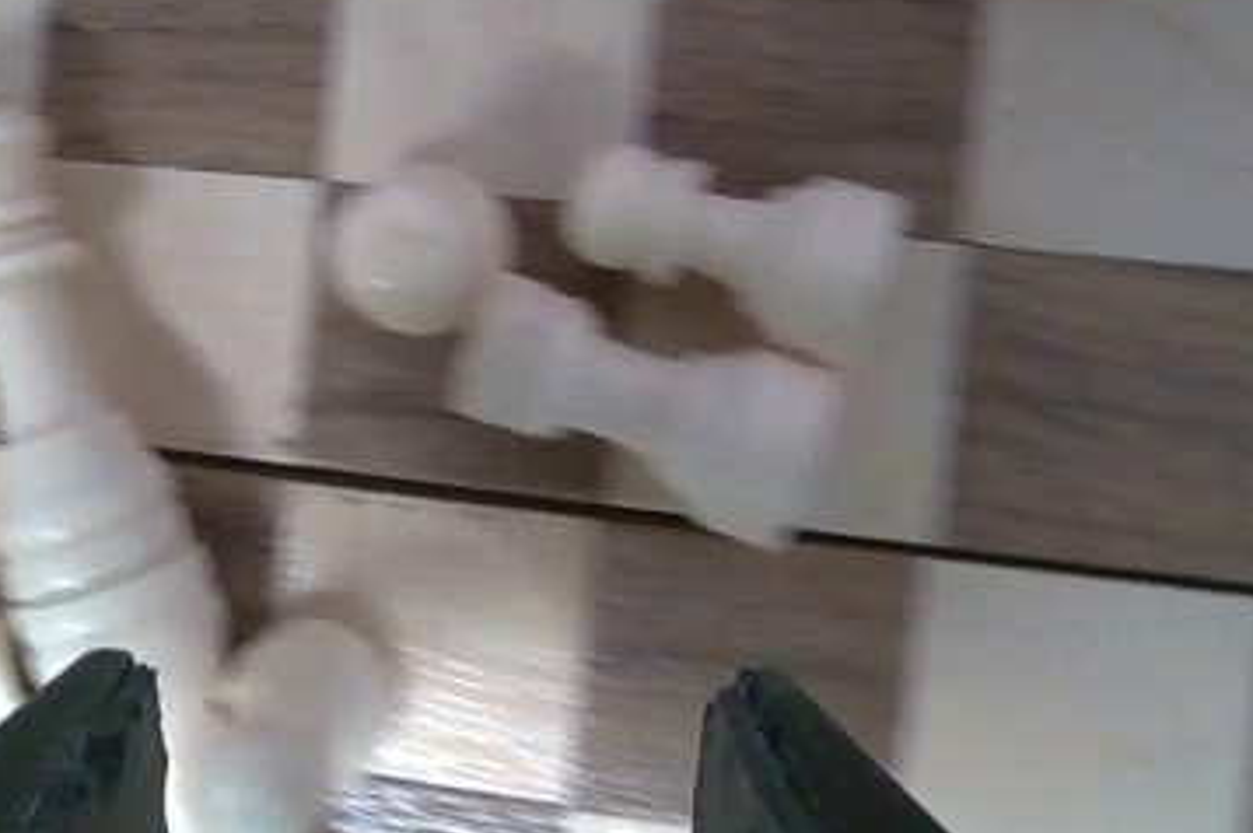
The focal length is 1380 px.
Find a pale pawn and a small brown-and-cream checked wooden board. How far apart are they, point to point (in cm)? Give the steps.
Pale pawn: pixel (733, 432), depth ≈ 11.6 cm
Small brown-and-cream checked wooden board: pixel (1177, 579), depth ≈ 12.5 cm
Gap across the image ≈ 4.5 cm
Depth gap = 12.5 - 11.6 = 0.9 cm
Total distance = √(gap across the image² + depth gap²) = √(4.5² + 0.9²) = 4.6 cm
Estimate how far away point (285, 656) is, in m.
0.132
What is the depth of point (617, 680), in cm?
13.2
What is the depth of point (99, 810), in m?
0.077
